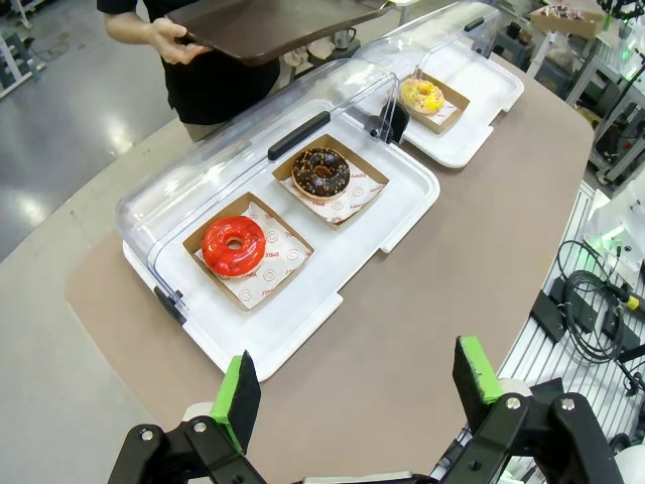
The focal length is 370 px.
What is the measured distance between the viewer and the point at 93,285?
0.487 metres

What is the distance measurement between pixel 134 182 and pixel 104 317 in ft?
4.510

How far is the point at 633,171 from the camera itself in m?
1.941

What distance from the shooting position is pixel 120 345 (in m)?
0.453

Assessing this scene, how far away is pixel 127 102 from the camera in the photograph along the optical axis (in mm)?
1869

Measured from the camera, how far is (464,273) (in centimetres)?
55.4

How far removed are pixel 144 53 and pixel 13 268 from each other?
165.9 centimetres

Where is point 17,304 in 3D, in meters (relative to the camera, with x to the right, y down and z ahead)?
(-1.425, 0.266, 1.268)

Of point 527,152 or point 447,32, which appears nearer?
point 447,32

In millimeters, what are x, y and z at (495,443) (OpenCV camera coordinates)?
(43, 48, 74)

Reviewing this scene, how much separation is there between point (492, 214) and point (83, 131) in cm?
215.2

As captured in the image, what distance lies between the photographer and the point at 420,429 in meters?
0.443

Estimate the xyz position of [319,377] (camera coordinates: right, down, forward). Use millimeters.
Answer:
(-3, 173, 465)

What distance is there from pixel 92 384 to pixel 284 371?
1192mm

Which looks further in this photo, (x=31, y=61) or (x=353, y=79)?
(x=31, y=61)

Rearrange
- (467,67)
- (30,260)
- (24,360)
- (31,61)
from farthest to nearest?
(31,61) > (30,260) > (24,360) > (467,67)

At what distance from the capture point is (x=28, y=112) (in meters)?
1.810

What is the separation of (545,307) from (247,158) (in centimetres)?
68.4

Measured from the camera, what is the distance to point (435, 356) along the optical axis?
492mm

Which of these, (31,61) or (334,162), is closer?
(334,162)

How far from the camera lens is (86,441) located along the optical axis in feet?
3.532

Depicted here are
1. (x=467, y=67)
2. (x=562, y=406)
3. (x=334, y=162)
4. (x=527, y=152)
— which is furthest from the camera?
(x=467, y=67)

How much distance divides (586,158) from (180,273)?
93.2cm
